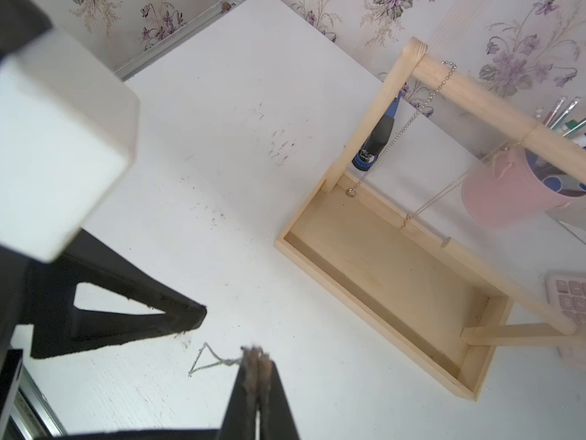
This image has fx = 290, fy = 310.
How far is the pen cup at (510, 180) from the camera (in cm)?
39.4
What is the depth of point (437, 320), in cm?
40.6
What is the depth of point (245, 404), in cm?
7.5
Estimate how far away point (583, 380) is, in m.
0.394
